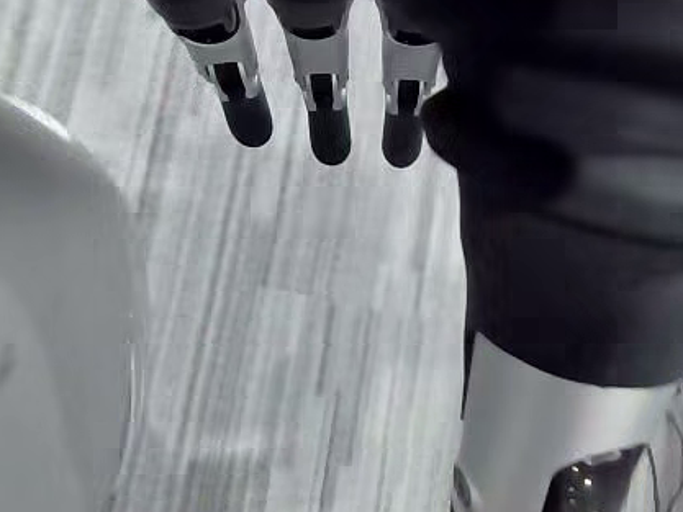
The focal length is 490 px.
- What margin of depth does the spot at 307,224 have over the spot at 151,98 in meters? Format: JSON
- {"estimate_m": 0.106}
- Estimate the real-world distance between the spot at 151,98 and the spot at 307,224. (Unit: meters) Format: JSON
- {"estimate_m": 0.268}
- How far apart are the spot at 447,467 and the spot at 326,154 in real space, point to point in meters? Format: JSON
- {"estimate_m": 0.868}
- Work out which of the spot at 447,467 and the spot at 326,154 is closer to the camera. Format: JSON
- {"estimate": "spot at 326,154"}
- How far does the spot at 477,275 lie from the point of view of this shot in meters? Format: JSON
- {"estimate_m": 0.066}
- how far away is the spot at 592,373 from the camera in this shot
(Unit: meters) Format: JSON
- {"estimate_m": 0.057}
